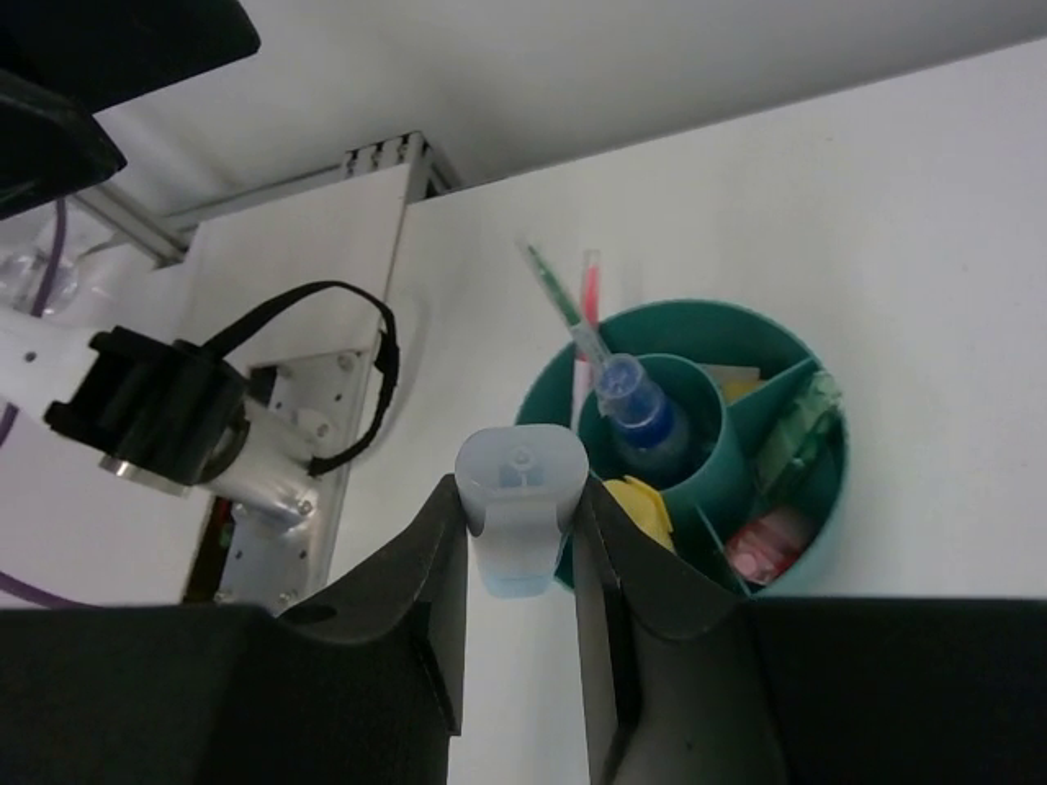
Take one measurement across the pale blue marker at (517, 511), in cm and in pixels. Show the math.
True span ≈ 2.0 cm
Edges: (465, 511), (575, 511)
Apparent span = 575 - 465 = 110 px
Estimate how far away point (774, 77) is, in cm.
54.7
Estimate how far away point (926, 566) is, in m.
0.31
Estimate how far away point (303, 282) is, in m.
0.58
